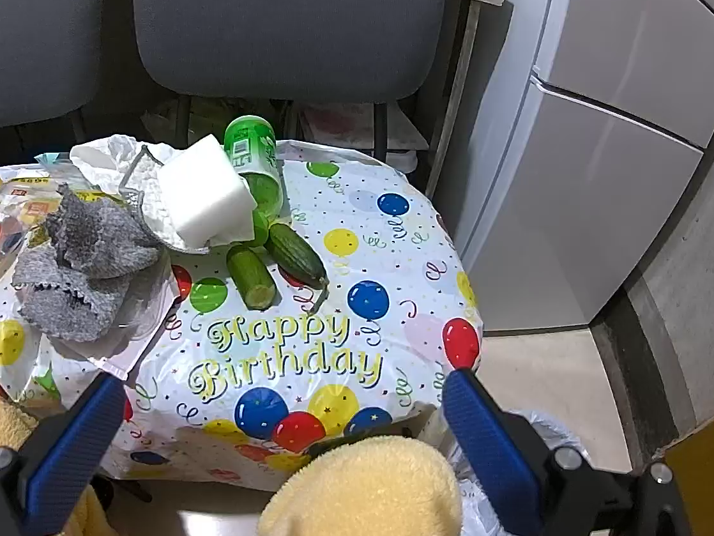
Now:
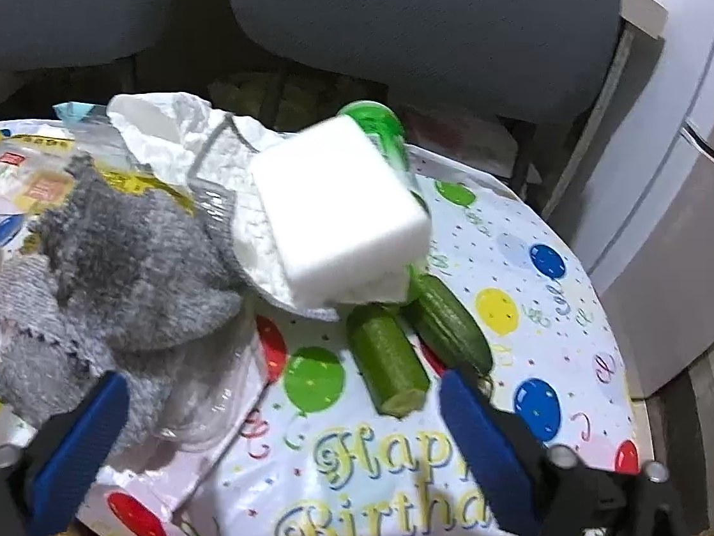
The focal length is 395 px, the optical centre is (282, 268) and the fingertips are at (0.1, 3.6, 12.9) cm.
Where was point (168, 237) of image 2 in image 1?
[110, 219]
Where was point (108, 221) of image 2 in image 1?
[79, 213]
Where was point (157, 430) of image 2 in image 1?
[115, 323]
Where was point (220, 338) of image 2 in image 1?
[148, 274]
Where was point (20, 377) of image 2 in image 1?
[38, 312]
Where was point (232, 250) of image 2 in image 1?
[145, 222]
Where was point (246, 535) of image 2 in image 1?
[172, 386]
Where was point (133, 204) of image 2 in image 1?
[91, 205]
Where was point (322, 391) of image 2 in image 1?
[213, 300]
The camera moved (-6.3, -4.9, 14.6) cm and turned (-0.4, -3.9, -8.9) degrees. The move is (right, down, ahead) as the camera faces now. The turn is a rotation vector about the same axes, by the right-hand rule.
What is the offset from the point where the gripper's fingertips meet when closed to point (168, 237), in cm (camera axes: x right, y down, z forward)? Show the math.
Match in image 1: (110, 219)
Lens distortion: too large to triangulate
Depth ≈ 16.4 cm
Right of the camera ≈ -4.9 cm
Down from the camera ≈ -1.3 cm
Offset = (right, down, depth) − fingertips = (-4.9, -1.3, 16.4) − (0.1, 3.6, 12.9) = (-5.0, -4.9, 3.5) cm
Between the fingers? no
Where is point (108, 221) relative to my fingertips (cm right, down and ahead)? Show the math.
Match in image 1: (79, 213)
Lens distortion: too large to triangulate
Depth ≈ 13.6 cm
Right of the camera ≈ -6.5 cm
Down from the camera ≈ -1.7 cm
Offset = (right, down, depth) − fingertips = (-6.5, -1.7, 13.6) − (0.1, 3.6, 12.9) = (-6.6, -5.3, 0.7) cm
Between the fingers? no
